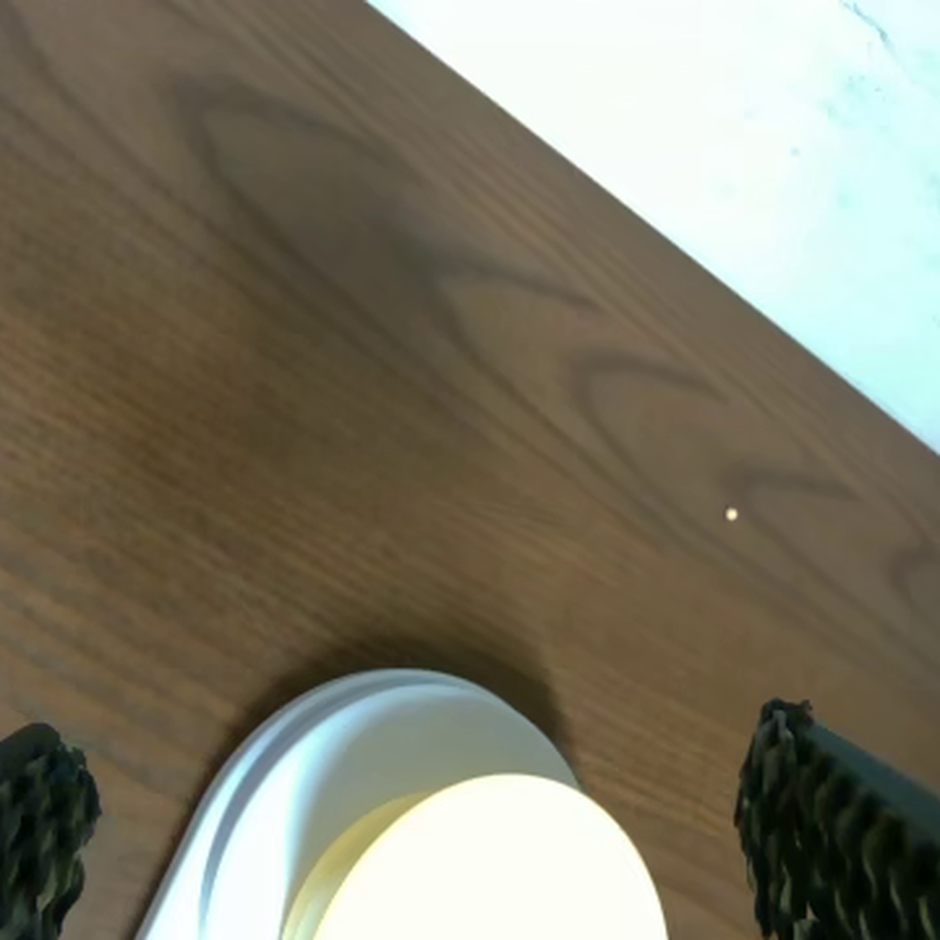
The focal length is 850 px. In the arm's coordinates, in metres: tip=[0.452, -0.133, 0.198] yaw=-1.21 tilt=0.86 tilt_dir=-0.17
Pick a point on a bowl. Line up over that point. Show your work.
Bowl: pixel (473, 876)
Going straight down, the gripper lands at: (83, 718)
Error right in the image ~ 0.091 m
Error up in the image ~ -0.040 m
Image right, in the arm's axes = (cos(yaw), sin(yaw)) = (cos(-1.21), sin(-1.21)) = (0.353, -0.936)
Image up, in the arm's axes = (-sin(yaw), cos(yaw)) = (0.936, 0.353)
Move = error right * image right + error up * image up = 0.091 * (0.353, -0.936) + (-0.040) * (0.936, 0.353) = (-0.005, -0.099) m
New position = tip + move = (0.452, -0.133) + (-0.005, -0.099) = (0.447, -0.232) m
Distance to move = sqrt((-0.005)**2 + (-0.099)**2) = 0.099 m
Lined up before moving (within 0.02 m)? 0.099 >= 0.02, so no
